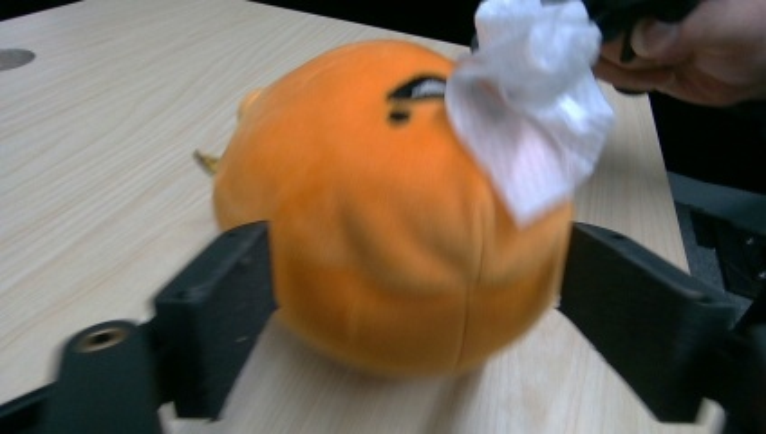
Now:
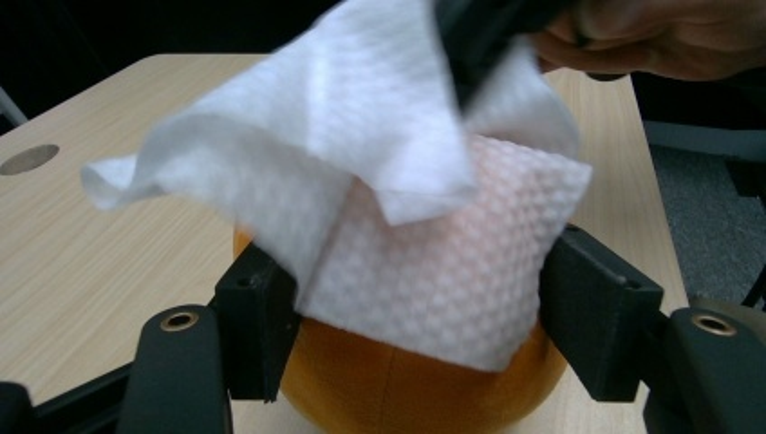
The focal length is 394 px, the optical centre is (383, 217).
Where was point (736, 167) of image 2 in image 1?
[696, 217]
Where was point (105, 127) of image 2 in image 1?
[94, 44]
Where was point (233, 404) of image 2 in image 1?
hidden
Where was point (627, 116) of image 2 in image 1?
[646, 138]
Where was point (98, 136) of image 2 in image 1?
[84, 52]
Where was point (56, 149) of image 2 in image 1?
[32, 56]
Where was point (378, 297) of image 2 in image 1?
moved
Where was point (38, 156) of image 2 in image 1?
[8, 60]
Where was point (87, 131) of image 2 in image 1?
[72, 44]
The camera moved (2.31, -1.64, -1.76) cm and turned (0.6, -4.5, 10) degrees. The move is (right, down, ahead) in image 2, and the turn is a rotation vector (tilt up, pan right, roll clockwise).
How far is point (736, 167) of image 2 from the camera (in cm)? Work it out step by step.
Same point in image 1: (696, 217)
Lens distortion: small
With the camera's turn undone = (696, 217) rotated by (-0.6, 4.5, -10) degrees = (745, 160)
Shift in x = 745 - 736 = 9 px, too small to triangulate
Depth ≈ 121.6 cm
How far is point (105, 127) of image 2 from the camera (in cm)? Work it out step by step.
Same point in image 1: (94, 44)
Lens distortion: small
With the camera's turn undone = (94, 44) rotated by (-0.6, 4.5, -10) degrees = (117, 105)
Shift in y = 105 - 127 = -22 px
Pixels from centre = 105 - 217 = -112 px
Depth = (focal length · move down - pixels from centre · move ahead) / shift = (394 · (-1.64) - (-112) · (-1.76)) / (-22) = (-646.16 - 197.12) / (-22) = -843.28 / (-22) = 38.3 cm
